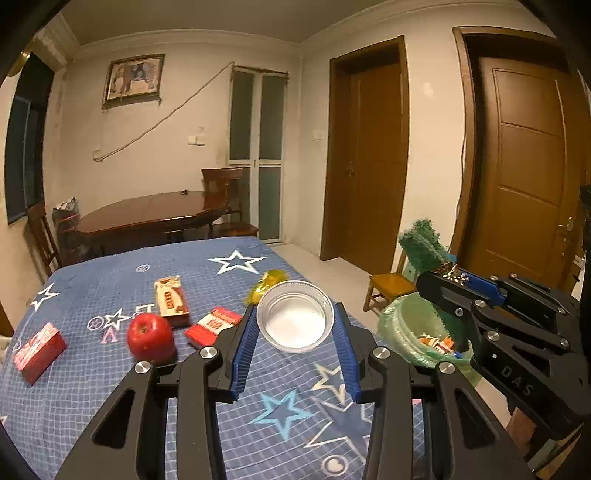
Looking at the point at [260, 408] and the point at [461, 323], the one further back is the point at [260, 408].
When the point at [157, 243] and the point at [389, 426] are compared by distance to the camera, the closer is the point at [389, 426].
The depth of the point at [338, 384] is 10 inches.
